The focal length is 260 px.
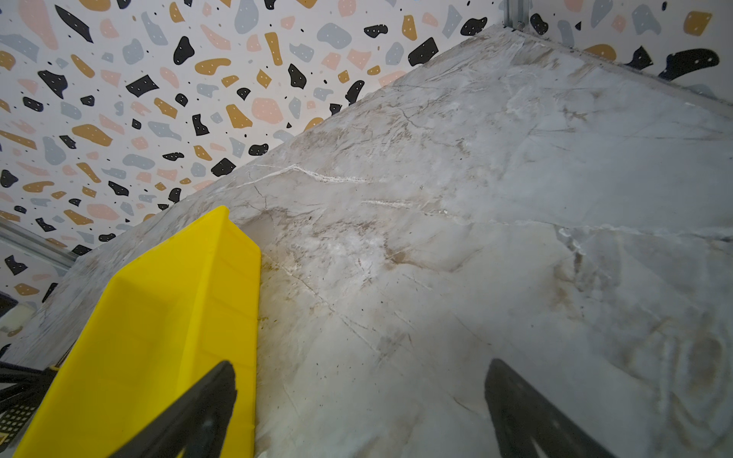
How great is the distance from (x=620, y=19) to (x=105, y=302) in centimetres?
69.2

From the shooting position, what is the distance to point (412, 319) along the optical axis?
207 mm

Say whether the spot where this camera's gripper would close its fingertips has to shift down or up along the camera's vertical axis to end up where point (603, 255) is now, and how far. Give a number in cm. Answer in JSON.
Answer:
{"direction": "up", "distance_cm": 3.3}

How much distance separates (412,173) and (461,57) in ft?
0.864

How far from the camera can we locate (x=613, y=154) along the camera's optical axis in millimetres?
216

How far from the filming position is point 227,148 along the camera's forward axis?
0.576m

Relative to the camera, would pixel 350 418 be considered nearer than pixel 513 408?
No

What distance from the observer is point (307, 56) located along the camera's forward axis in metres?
0.483

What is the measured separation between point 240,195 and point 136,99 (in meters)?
0.269

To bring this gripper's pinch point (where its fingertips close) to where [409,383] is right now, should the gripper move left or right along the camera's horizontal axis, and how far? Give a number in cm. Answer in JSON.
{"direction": "right", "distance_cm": 3.3}

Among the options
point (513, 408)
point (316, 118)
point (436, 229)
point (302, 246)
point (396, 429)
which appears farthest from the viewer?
point (316, 118)

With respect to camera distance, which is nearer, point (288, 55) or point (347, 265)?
point (347, 265)

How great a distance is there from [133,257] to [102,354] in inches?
13.18

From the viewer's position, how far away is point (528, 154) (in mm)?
255

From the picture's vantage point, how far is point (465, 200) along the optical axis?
0.833 feet

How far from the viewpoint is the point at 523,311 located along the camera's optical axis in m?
0.177

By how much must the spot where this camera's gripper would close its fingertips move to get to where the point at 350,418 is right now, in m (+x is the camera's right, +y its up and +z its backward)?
(-0.008, -0.077, -0.089)

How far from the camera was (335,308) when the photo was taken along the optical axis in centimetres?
24.4

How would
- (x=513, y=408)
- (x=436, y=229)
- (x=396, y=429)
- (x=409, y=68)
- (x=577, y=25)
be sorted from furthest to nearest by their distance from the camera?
(x=409, y=68)
(x=577, y=25)
(x=436, y=229)
(x=396, y=429)
(x=513, y=408)

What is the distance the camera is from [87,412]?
0.238m

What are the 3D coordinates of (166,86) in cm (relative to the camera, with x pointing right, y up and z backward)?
(-36.9, 25.0, -48.5)

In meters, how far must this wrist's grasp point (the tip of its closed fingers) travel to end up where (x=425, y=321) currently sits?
0.119

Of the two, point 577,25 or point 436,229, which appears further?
point 577,25

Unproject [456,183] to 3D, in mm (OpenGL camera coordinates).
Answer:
(101, 43, -271)

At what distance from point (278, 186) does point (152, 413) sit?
1.013 ft

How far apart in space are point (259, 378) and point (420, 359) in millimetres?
149

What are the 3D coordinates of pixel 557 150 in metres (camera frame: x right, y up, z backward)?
(0.186, 0.068, -0.242)
